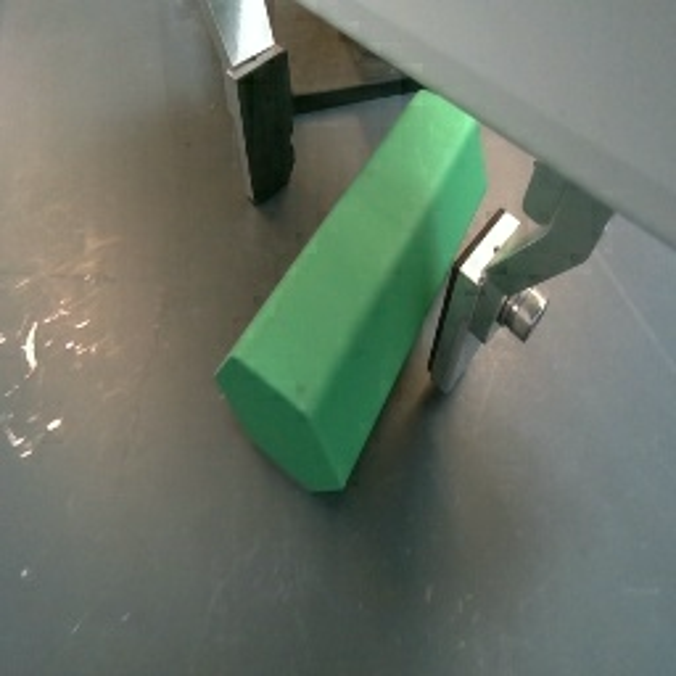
The difference in camera distance, the spot at <101, 175> minus the spot at <355, 326>, is 70 mm.
Taking depth into account, the spot at <268, 621> and the spot at <336, 384> are 49 mm apart.
Between the spot at <516, 463> and the spot at <268, 621>, the more distant from the lens is the spot at <516, 463>.
Of the spot at <563, 439> and the spot at <336, 384>, the camera is closer to the spot at <336, 384>.
Seen from the camera, the spot at <246, 547> lies at a depth of 110 mm.
The direct distance between the spot at <355, 326> and the spot at <516, 463> works out to 64 mm.
